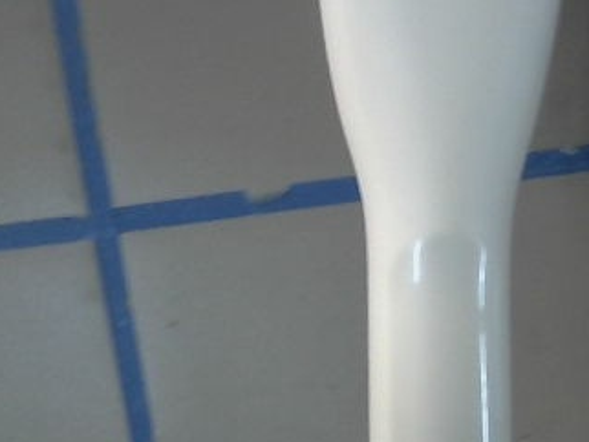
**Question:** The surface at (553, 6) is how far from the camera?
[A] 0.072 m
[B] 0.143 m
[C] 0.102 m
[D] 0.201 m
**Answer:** [B] 0.143 m

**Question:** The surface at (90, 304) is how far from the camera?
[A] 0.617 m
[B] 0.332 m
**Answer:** [B] 0.332 m

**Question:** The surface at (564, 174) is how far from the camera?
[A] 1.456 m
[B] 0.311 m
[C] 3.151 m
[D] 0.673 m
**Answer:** [B] 0.311 m

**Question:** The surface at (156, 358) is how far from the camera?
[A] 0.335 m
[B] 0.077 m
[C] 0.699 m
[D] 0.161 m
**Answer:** [A] 0.335 m

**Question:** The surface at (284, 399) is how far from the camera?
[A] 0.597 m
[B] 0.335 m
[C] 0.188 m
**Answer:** [B] 0.335 m

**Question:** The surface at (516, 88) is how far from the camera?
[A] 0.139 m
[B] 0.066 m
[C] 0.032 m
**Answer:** [A] 0.139 m

